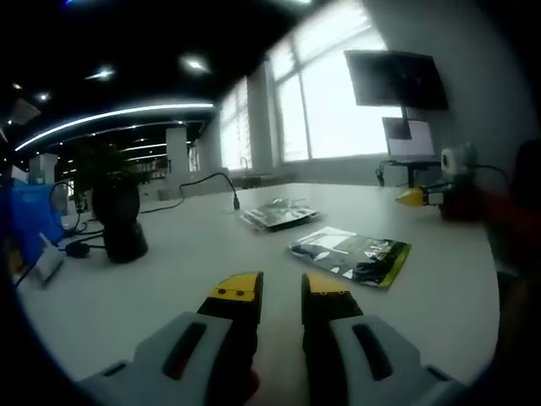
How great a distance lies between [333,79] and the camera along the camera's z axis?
1441 mm

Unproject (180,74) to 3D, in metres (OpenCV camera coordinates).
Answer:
(-1.765, -2.241, 2.393)

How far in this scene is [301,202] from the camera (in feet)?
1.933

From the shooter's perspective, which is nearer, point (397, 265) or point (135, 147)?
point (397, 265)

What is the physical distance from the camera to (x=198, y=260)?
229 millimetres

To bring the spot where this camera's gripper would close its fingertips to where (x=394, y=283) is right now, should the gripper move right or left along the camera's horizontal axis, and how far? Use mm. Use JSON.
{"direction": "right", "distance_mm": 119}

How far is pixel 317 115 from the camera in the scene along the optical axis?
5.734 ft

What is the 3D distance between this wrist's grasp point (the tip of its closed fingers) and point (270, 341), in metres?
0.059

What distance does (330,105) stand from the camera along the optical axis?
156.6cm

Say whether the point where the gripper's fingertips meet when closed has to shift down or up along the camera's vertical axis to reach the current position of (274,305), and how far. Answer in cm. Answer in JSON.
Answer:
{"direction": "down", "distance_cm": 4.6}

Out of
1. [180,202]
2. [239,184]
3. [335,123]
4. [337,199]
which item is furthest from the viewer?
[239,184]

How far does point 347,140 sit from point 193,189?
1.361m

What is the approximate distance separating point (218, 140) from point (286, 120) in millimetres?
2943

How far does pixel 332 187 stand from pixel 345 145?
0.872 meters

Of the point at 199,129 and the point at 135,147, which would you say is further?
the point at 199,129

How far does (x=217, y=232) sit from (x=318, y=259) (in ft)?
0.755

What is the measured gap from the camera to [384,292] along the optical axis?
0.125 metres

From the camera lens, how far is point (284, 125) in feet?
7.334

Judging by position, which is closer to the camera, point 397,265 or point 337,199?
point 397,265

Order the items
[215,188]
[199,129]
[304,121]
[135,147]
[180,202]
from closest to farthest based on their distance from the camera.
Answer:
[180,202], [215,188], [304,121], [135,147], [199,129]

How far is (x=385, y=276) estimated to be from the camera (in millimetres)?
143

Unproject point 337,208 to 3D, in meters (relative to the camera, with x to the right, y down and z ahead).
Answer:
(0.164, 0.033, 0.456)

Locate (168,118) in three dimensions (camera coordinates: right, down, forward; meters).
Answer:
(-2.820, -2.029, 3.773)

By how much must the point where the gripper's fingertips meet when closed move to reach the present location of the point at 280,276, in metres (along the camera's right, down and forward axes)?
(0.007, 0.038, 0.059)

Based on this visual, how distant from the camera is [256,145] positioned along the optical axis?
2.745 metres

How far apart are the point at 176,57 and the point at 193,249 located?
3180mm

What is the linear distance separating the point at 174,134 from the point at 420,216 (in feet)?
18.780
